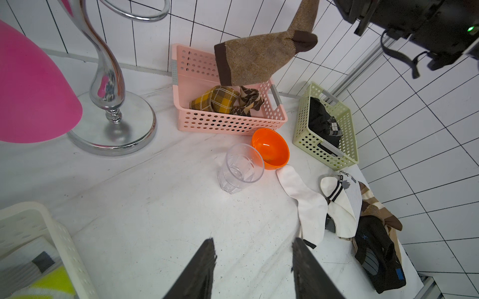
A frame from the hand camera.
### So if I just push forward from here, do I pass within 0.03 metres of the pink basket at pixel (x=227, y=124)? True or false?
false

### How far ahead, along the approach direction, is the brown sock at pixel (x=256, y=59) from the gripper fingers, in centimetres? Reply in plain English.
The fingertips would come level with the brown sock at pixel (x=256, y=59) after a forward move of 29.7 centimetres.

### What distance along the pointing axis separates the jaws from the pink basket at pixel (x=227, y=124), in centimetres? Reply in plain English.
Along the gripper's pointing direction, the pink basket at pixel (x=227, y=124) lies ahead of the fingertips by 34.2 centimetres.

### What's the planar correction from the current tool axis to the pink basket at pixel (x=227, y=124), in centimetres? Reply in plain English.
Aligning the claw with the pink basket at pixel (x=227, y=124) in the end effector's frame takes 4.8 centimetres to the left and 4.8 centimetres down.

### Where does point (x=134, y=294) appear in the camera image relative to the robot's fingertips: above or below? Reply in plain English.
Point (x=134, y=294) appears below the robot's fingertips in the camera image.

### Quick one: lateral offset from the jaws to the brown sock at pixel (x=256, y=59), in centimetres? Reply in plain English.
The TCP must translate sideways to align with the brown sock at pixel (x=256, y=59), by 1.8 centimetres to the right.

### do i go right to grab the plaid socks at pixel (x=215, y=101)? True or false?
false

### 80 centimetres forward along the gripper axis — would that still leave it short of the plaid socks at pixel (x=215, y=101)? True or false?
false

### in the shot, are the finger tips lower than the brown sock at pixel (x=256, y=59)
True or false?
True.

